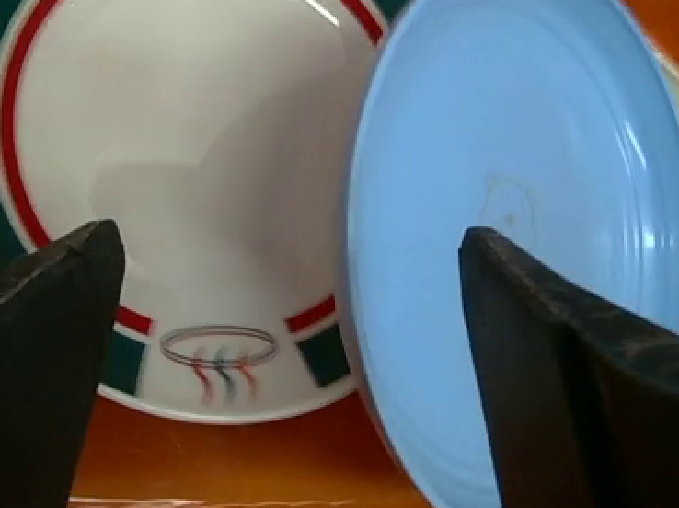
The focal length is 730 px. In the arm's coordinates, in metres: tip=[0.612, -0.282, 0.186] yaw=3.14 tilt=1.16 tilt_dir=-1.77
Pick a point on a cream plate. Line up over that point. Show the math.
Cream plate: at (157, 61)
Going straight down, the gripper lands at: (172, 276)
Gap right in the picture ~ -0.009 m
Gap up in the picture ~ 0.075 m
Picture right, in the arm's axes = (cos(yaw), sin(yaw)) = (cos(3.14), sin(3.14)) = (-1.000, 0.002)
Picture up, in the arm's axes = (-sin(yaw), cos(yaw)) = (-0.002, -1.000)
Move = gap right * picture right + gap up * picture up = -0.009 * (-1.000, 0.002) + 0.075 * (-0.002, -1.000) = (0.009, -0.075) m
Goal = tip + move = (0.612, -0.282) + (0.009, -0.075) = (0.621, -0.357) m
Length of the move = sqrt(0.009**2 + (-0.075)**2) = 0.076 m
Lined up before the move (within 0.02 m)? 0.076 >= 0.02, so no
